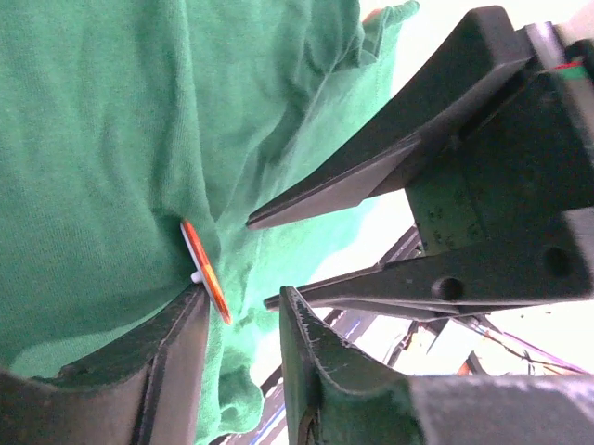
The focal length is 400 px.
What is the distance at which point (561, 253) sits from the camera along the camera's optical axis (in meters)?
0.106

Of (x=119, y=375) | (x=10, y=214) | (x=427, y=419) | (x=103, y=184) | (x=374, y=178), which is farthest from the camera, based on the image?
(x=374, y=178)

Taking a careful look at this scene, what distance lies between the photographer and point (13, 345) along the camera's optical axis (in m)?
0.119

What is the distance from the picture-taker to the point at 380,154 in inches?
5.79

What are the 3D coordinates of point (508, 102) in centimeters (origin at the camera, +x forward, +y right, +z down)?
(12.7, 6.4, -3.7)

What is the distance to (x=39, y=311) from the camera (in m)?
0.123

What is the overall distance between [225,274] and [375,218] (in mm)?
227

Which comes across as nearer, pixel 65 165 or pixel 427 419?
pixel 427 419

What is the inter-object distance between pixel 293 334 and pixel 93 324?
0.086 m

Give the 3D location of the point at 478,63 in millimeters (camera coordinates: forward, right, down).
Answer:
(117, 51, -45)

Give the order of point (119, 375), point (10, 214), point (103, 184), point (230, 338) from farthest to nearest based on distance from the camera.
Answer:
point (230, 338), point (103, 184), point (10, 214), point (119, 375)

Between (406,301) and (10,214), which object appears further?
(406,301)

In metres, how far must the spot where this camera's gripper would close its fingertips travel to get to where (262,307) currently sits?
0.128

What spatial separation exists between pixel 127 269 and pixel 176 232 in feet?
0.079

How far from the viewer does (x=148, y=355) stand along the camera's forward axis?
7.8cm

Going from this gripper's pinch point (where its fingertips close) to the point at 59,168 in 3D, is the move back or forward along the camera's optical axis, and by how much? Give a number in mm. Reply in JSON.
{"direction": "back", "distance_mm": 36}

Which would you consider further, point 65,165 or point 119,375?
point 65,165

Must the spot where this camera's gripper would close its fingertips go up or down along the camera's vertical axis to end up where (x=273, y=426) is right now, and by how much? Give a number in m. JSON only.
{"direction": "down", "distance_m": 0.192}

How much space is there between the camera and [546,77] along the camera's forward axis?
0.114 m

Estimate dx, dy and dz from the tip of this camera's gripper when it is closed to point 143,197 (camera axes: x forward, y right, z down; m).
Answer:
(-0.006, -0.036, -0.034)

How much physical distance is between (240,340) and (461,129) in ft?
0.574

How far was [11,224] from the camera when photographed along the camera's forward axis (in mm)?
105

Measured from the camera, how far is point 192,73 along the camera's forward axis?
0.438ft

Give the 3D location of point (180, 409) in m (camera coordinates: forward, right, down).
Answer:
(0.087, -0.026, 0.042)

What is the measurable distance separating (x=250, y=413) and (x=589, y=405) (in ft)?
0.801

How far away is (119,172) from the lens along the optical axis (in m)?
0.129

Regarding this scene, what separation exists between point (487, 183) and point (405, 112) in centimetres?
3.7
